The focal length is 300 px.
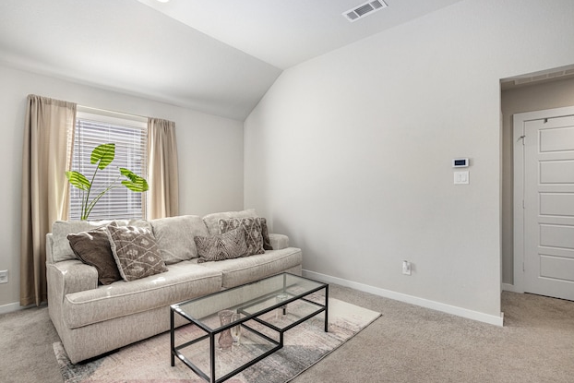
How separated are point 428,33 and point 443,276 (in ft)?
7.88

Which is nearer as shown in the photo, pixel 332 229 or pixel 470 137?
pixel 470 137

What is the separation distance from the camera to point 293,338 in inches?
92.6

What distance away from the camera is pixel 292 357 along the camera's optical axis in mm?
2094

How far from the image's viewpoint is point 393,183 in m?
3.25

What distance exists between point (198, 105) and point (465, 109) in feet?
10.8

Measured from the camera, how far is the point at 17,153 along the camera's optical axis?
116 inches

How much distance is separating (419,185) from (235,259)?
2.08 m

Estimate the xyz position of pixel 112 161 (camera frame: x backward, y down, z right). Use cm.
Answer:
(-338, -34, -196)

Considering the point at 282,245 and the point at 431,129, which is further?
the point at 282,245

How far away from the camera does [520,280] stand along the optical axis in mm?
3481

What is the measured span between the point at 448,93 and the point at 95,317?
350 cm

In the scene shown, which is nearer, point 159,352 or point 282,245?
point 159,352

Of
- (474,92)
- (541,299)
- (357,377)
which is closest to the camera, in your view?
(357,377)

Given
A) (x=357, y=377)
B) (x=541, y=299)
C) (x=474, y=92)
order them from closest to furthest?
(x=357, y=377)
(x=474, y=92)
(x=541, y=299)

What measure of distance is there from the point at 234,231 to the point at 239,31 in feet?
7.17

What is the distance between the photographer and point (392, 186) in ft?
10.7

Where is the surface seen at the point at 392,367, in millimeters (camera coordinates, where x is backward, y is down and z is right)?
(-2004, 1184, 710)

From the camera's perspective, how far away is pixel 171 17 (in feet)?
9.61

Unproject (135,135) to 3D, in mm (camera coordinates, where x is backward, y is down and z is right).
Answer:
(-3817, -714, -1927)

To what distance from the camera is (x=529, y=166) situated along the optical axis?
3419 millimetres

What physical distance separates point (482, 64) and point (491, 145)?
29.1 inches

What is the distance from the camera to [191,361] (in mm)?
2044
